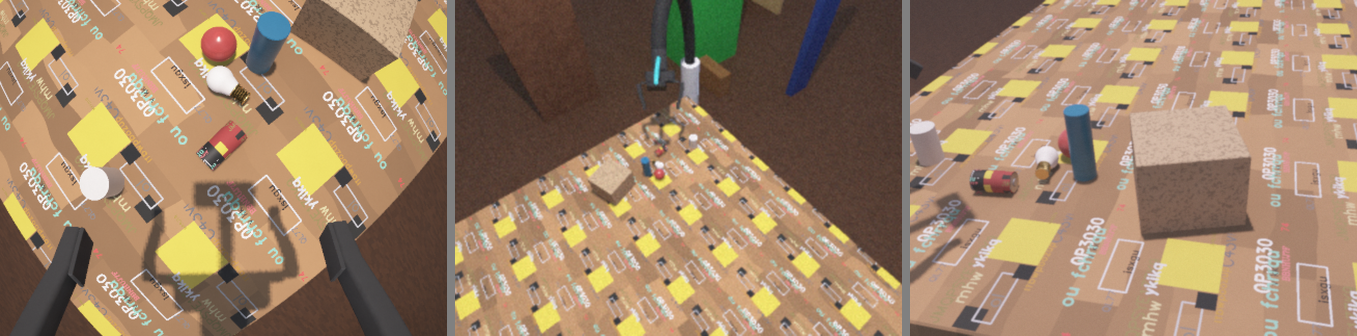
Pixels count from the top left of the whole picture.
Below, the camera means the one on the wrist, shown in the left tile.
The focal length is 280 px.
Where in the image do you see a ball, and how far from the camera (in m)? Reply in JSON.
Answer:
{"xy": [219, 44], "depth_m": 0.261}

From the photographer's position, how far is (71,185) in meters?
0.292

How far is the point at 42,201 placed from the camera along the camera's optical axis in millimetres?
290

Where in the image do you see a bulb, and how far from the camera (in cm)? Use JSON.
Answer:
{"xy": [226, 83], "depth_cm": 27.4}

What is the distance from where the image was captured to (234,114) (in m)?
0.300

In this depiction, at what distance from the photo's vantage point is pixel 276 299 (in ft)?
0.989

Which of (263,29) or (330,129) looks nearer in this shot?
(263,29)

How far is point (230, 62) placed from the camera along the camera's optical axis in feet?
0.983

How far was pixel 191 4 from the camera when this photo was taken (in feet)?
0.978

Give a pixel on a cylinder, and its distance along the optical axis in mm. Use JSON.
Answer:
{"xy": [100, 182], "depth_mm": 246}

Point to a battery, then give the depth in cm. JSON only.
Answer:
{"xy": [222, 145], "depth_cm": 27.3}

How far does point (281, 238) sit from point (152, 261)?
0.150 m

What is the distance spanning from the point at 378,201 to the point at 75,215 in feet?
1.221

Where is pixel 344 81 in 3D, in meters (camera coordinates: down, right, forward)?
(-0.105, 0.150, 0.305)

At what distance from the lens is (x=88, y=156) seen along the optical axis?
0.293m

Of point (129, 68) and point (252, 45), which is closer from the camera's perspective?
point (252, 45)

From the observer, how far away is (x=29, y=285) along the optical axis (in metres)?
1.159

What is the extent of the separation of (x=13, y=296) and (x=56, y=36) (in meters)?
1.612

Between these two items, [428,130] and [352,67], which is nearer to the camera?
[352,67]

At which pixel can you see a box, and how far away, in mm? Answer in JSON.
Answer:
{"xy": [357, 19], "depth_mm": 219}

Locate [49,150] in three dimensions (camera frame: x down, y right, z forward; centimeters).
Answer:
(-2.2, -21.3, 29.1)

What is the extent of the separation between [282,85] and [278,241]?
0.177 metres
